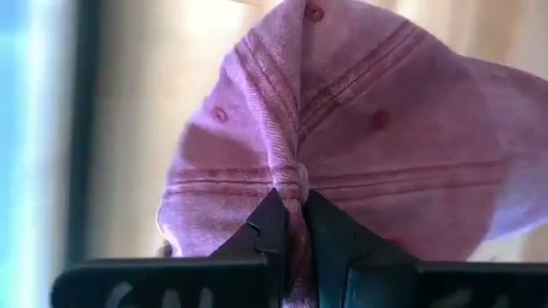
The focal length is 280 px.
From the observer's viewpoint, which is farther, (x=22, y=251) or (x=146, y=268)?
(x=22, y=251)

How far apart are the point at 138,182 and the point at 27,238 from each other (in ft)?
0.251

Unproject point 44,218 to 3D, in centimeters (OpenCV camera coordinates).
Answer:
(-15.0, 4.0, 17.7)

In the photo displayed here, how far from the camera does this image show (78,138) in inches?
6.99

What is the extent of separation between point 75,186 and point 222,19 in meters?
0.147

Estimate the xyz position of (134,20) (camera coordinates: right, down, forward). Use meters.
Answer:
(-0.092, -0.089, 0.179)

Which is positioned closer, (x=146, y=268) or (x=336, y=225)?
(x=146, y=268)

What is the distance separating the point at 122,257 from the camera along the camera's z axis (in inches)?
7.74

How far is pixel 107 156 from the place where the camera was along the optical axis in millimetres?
188

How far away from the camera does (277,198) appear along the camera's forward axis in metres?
0.096

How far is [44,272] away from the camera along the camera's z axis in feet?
0.597

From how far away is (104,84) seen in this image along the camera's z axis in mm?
182

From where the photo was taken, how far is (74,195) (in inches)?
7.15

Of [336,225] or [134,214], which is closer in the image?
[336,225]

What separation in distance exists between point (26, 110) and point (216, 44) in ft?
0.406

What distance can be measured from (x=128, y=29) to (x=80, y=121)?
2.66 inches

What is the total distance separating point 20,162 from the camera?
0.174 m

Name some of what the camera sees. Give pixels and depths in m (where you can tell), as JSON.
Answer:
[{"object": "top button", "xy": [314, 13]}, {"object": "crown cloth", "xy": [289, 174], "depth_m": 0.091}]
